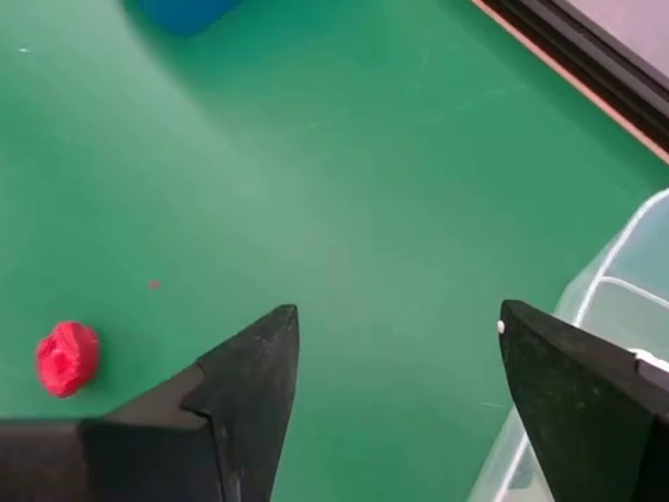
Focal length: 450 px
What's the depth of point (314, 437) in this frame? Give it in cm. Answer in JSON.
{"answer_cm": 21.2}
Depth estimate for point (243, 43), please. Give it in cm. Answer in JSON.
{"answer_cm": 29.7}
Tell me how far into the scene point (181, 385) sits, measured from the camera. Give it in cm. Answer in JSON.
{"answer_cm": 6.7}
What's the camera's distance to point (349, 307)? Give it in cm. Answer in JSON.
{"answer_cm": 23.0}
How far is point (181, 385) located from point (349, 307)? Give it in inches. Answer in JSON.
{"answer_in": 6.5}
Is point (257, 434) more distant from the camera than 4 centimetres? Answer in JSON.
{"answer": true}
